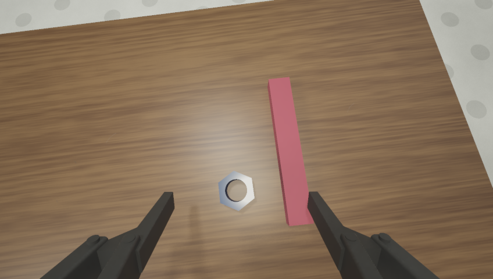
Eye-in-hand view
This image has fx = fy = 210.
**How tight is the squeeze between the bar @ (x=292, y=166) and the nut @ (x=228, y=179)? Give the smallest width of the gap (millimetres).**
23

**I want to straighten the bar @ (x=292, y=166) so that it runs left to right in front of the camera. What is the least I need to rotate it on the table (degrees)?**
84

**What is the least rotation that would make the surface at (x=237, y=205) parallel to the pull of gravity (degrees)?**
90

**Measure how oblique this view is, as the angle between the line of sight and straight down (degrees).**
14

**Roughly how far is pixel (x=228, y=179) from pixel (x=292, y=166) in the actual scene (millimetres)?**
49

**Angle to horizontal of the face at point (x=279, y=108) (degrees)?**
0

